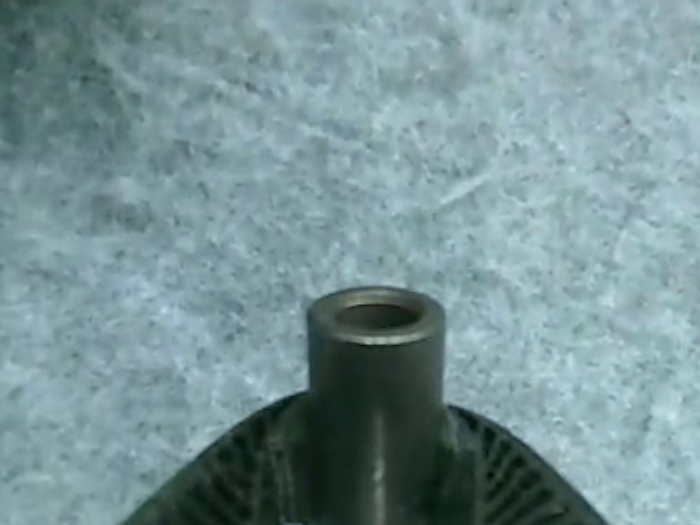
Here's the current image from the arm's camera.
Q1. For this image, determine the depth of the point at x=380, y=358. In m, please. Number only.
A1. 0.102

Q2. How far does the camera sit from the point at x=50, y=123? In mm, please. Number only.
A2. 156

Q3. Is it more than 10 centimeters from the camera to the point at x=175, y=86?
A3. yes

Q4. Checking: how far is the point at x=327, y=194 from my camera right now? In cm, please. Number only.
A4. 15.5

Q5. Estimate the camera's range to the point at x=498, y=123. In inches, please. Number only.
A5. 6.1

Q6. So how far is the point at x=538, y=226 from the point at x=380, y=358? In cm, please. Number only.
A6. 6.4

